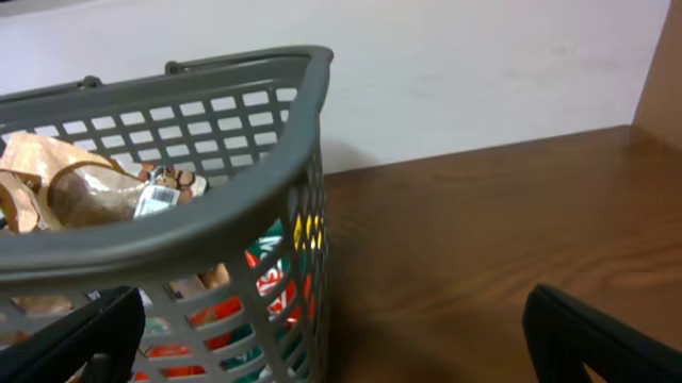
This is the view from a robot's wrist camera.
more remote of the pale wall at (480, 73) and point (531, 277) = pale wall at (480, 73)
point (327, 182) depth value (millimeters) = 658
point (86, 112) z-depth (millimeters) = 378
